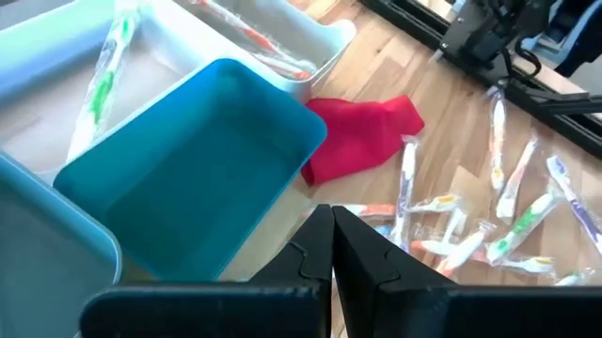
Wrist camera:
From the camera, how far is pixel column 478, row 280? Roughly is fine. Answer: 32 centimetres
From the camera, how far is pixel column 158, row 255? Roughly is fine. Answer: 25 centimetres
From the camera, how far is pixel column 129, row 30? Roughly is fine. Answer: 31 centimetres
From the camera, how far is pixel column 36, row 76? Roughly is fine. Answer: 27 centimetres
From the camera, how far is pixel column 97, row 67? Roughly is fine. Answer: 29 centimetres
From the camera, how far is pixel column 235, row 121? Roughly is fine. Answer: 34 centimetres
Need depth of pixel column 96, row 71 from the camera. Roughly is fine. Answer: 29 centimetres
